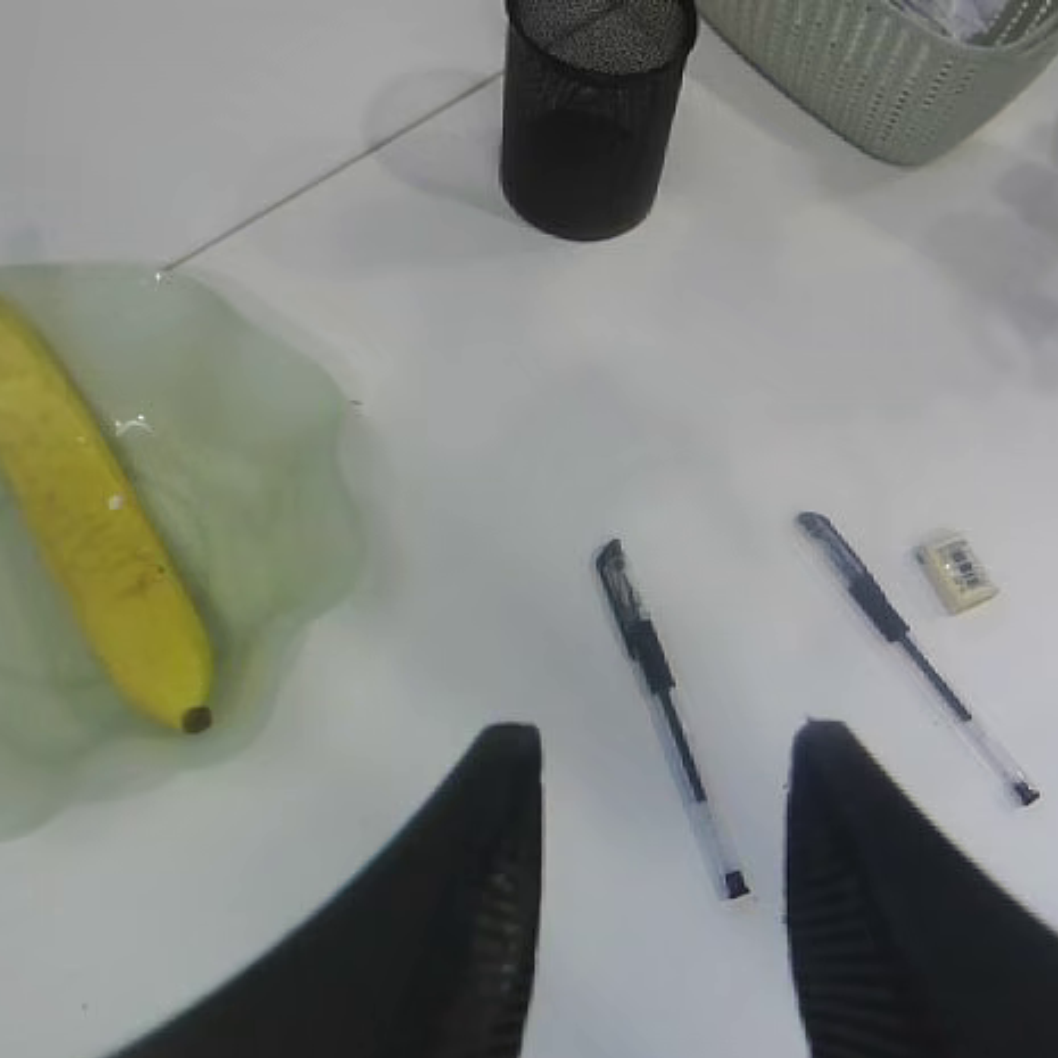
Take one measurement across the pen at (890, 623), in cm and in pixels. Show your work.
True size ≈ 15.1 cm
Edges: (805, 513), (1030, 805)
Size in the image = √((1030 − 805)² + (805 − 513)²) = 369 px
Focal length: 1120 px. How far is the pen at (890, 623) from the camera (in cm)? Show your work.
Distance = focal length × true size / size in the image = 1120 × 15.1 / 369 = 45.8 cm
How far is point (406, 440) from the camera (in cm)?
48.6
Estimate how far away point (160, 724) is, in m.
0.417
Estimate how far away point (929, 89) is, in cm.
55.3
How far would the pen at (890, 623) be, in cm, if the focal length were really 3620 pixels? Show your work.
Distance = focal length × true size / size in the image = 3620 × 15.1 / 369 = 148.1 cm
